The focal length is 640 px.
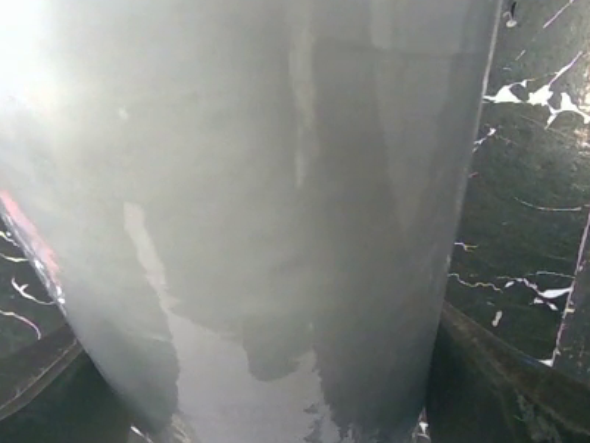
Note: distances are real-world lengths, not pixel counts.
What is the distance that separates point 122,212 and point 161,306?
0.59 inches

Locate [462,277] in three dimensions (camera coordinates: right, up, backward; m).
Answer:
(0.074, -0.025, -0.281)

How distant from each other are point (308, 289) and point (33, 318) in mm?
304

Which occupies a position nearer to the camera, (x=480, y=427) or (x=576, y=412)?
(x=576, y=412)

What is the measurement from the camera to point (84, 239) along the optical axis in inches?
2.72

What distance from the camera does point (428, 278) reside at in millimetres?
88

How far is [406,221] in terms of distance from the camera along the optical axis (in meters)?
0.074

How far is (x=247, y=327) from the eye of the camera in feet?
0.248

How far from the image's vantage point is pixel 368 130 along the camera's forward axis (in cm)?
6.2

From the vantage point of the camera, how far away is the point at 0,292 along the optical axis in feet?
1.114

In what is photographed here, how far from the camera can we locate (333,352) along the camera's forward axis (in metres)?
0.083

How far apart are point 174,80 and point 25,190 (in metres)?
0.024

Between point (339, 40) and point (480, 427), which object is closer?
point (339, 40)

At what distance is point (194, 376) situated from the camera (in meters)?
0.084

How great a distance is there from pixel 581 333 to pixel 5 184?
0.876 ft

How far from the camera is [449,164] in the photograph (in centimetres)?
7.5

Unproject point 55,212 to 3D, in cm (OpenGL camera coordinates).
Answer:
(-2.6, 0.1, -6.8)

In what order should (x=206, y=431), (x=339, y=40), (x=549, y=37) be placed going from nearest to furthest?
(x=339, y=40), (x=206, y=431), (x=549, y=37)

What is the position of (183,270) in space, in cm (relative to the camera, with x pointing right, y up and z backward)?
(-1.2, -0.5, -6.9)

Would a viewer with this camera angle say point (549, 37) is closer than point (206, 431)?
No

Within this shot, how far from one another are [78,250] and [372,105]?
0.036 metres

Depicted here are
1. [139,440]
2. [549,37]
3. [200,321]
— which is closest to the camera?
[200,321]
